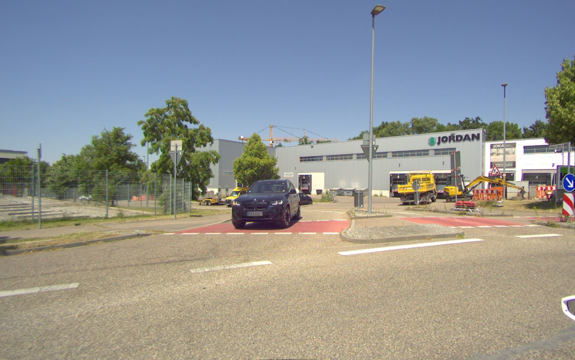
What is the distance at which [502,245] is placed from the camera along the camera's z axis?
6728 millimetres

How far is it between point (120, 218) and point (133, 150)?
2680cm

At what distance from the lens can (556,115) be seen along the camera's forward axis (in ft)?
53.4

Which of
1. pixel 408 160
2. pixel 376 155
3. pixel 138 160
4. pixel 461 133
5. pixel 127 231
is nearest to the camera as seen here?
pixel 127 231

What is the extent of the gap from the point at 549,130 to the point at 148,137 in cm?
2812

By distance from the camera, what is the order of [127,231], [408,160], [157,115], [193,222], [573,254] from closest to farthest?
1. [573,254]
2. [127,231]
3. [193,222]
4. [157,115]
5. [408,160]

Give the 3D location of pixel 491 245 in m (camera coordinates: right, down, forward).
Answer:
(4.54, 1.38, 6.65)

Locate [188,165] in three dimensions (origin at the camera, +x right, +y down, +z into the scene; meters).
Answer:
(-8.31, -1.33, 24.13)

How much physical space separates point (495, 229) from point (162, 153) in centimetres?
2177

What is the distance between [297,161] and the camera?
234ft

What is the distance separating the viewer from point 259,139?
40.1 meters

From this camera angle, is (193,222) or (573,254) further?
(193,222)

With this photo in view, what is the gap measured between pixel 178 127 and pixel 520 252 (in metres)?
23.7

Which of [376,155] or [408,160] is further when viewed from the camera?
[376,155]

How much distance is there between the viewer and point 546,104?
16879 mm

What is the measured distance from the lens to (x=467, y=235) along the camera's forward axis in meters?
7.76

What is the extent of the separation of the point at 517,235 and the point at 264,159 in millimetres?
31699

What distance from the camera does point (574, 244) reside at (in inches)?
273

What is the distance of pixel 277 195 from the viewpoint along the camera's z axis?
32.9ft

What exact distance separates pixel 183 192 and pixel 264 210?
13040mm

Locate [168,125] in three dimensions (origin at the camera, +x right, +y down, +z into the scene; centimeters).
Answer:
(-1000, -448, 2424)

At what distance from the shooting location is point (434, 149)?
2061 inches
